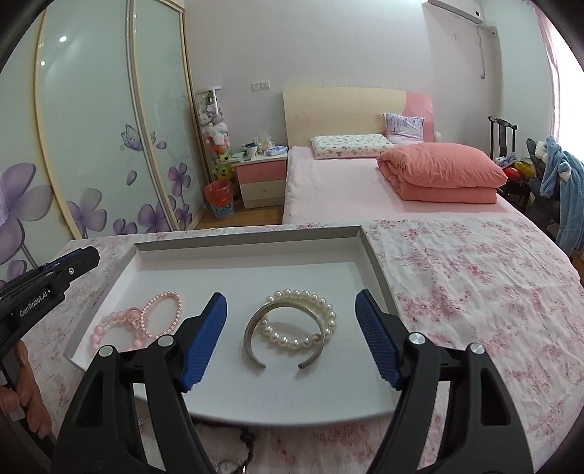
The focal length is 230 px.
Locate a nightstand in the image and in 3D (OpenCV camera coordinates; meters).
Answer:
(261, 179), at (-0.261, -0.497, 1.894)

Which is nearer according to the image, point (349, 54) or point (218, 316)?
point (218, 316)

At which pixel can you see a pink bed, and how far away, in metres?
[347,190], 1.163 metres

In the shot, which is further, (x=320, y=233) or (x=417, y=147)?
(x=417, y=147)

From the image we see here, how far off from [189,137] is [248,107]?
625 mm

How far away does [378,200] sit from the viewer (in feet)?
3.420

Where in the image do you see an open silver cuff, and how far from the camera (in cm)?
[256,335], 18.8 cm

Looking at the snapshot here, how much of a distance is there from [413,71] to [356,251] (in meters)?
2.360

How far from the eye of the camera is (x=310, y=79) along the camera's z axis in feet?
5.536

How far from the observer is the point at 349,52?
150.4 cm

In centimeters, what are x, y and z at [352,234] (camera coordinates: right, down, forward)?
(7.3, -0.2, 26.6)

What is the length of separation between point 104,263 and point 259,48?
2.154 meters

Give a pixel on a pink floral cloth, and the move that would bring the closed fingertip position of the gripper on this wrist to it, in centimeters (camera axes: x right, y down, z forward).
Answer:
[475, 284], offset (21.4, 2.0, 6.6)

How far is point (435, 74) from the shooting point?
1494mm

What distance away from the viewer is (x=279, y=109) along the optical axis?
6.113 feet

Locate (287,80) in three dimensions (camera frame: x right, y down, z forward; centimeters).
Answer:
(-3.7, -143.0, 170.2)

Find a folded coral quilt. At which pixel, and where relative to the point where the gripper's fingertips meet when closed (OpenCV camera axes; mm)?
(442, 171), offset (718, -346, 742)

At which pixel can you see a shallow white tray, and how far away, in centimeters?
[252,270], 26.3 centimeters

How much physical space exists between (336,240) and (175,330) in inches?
8.26

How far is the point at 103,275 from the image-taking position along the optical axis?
0.912 feet

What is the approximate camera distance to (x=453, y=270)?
0.221m

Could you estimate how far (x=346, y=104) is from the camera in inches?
69.02
